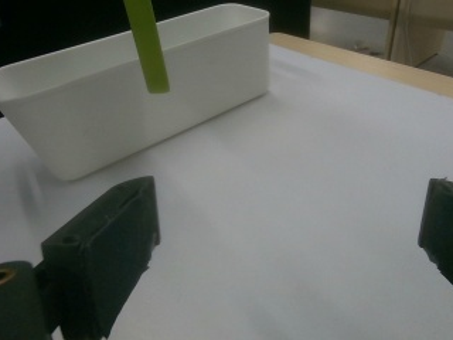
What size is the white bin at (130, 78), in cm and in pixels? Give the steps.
Actual size ≈ 25.2 cm
Opposite edges: (18, 128), (267, 58)
Size in pixels = √((267 - 18)² + (128 - 58)²) = 259 px
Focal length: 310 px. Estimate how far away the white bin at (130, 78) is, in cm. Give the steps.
Distance from the camera = focal length · actual size / size in pixels = 310 · 25.2 / 259 = 30.2 cm
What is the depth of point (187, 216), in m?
0.253
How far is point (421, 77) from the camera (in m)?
0.434
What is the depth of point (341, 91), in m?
0.383
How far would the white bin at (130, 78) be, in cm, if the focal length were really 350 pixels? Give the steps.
Distance from the camera = focal length · actual size / size in pixels = 350 · 25.2 / 259 = 34.1 cm
